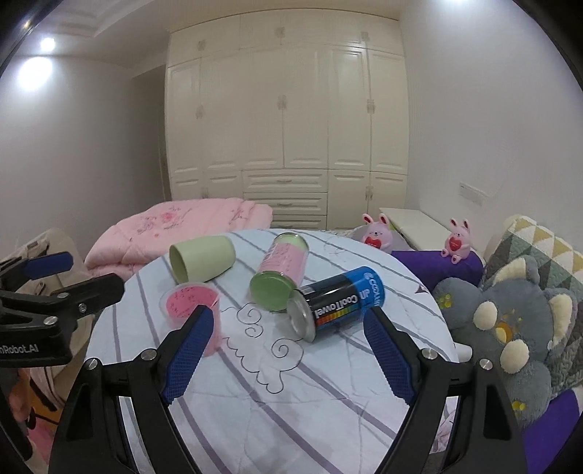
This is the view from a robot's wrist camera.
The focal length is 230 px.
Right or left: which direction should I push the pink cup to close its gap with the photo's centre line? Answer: Right
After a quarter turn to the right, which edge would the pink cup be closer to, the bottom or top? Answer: Top
